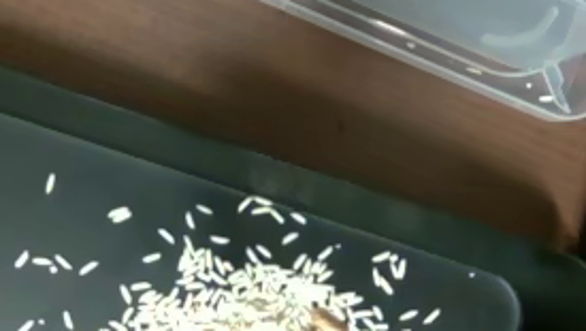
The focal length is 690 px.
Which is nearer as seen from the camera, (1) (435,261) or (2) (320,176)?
(2) (320,176)

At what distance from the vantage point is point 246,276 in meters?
0.242

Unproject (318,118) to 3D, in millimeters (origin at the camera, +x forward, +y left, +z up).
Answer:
(255, -8, 17)

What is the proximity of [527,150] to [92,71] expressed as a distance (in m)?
0.161

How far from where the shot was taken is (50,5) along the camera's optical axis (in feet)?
0.796

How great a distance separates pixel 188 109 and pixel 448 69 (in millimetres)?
96

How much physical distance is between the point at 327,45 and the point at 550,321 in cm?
12.4

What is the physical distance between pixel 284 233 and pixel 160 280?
4.6 cm

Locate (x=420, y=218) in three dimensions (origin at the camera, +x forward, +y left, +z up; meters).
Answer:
(0.234, -0.041, -0.018)

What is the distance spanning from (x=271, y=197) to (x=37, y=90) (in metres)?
0.087

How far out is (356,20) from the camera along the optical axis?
25.8 centimetres

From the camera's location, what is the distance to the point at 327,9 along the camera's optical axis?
257mm

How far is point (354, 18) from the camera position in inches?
10.16

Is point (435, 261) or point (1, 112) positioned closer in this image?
point (1, 112)

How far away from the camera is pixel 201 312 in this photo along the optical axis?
0.236 m

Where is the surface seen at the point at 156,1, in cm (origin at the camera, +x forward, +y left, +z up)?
(24.9, 5.0, 5.9)

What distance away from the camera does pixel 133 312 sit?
0.234 m

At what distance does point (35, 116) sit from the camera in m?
0.229

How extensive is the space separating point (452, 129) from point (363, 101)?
3.5 cm

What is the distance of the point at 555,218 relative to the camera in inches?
10.48

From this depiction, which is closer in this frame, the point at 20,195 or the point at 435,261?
the point at 20,195
